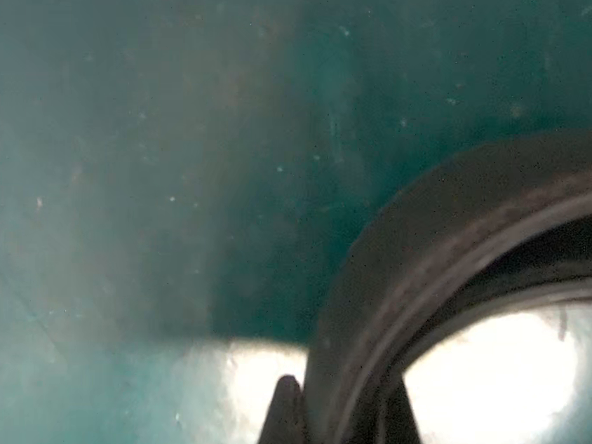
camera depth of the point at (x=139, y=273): 108 millimeters
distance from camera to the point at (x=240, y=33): 91 millimeters
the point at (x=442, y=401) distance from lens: 112 millimeters
